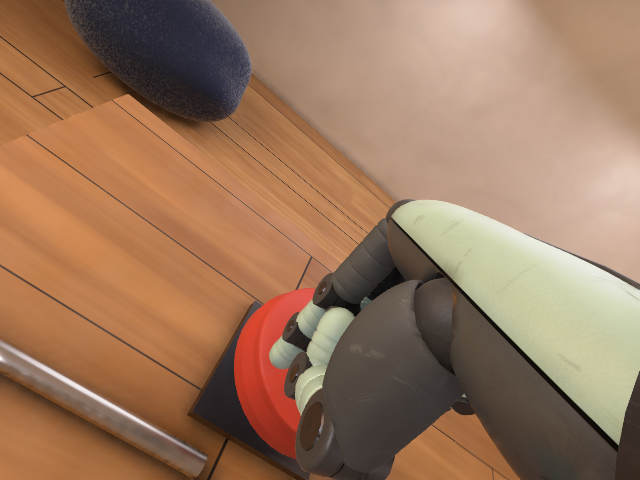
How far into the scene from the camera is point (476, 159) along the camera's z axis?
78.37 inches

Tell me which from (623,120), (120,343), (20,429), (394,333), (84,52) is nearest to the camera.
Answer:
(394,333)

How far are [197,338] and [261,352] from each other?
0.094 m

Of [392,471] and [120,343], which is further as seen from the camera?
[392,471]

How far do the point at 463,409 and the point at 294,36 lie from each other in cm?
211.4

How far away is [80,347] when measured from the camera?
0.237 meters

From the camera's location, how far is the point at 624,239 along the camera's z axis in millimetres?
2032

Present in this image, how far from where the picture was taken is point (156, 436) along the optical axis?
22.4 cm

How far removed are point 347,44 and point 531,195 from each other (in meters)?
1.383

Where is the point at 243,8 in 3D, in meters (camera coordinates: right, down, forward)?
(-0.418, -1.266, 1.849)

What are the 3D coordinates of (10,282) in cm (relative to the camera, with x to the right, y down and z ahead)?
(-21.3, 2.9, 23.3)

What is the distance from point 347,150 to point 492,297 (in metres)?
2.208

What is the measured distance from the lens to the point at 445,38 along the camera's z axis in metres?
1.676

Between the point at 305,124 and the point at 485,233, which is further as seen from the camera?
the point at 305,124

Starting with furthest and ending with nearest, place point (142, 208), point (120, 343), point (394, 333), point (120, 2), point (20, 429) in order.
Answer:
1. point (120, 2)
2. point (142, 208)
3. point (120, 343)
4. point (20, 429)
5. point (394, 333)

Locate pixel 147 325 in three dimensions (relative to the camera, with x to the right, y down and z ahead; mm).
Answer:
(-138, 68, 271)

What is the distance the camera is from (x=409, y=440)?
81 millimetres

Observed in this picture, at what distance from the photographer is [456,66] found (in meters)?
1.735

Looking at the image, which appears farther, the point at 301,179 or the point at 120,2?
the point at 301,179

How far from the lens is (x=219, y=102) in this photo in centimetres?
136.2

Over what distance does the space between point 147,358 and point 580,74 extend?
2121 mm

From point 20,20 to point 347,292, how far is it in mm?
1788

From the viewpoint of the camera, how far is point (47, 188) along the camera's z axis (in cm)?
28.0
